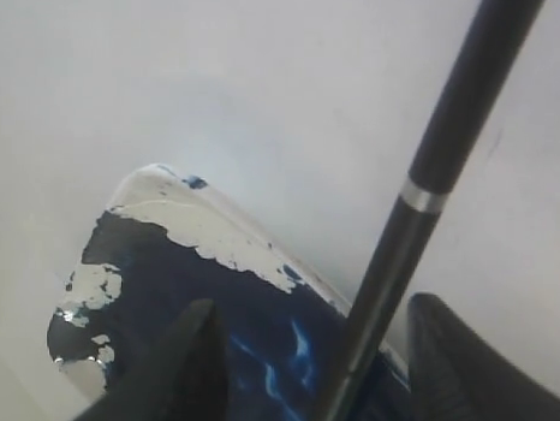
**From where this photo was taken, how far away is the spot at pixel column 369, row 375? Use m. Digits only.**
0.201

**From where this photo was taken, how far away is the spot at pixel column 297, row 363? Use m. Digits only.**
0.229

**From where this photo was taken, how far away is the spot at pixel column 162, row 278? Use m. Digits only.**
0.263

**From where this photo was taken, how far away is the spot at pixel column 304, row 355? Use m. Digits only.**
0.223

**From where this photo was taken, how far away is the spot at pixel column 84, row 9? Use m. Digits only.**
0.222

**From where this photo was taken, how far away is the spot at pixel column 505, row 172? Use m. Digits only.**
0.138

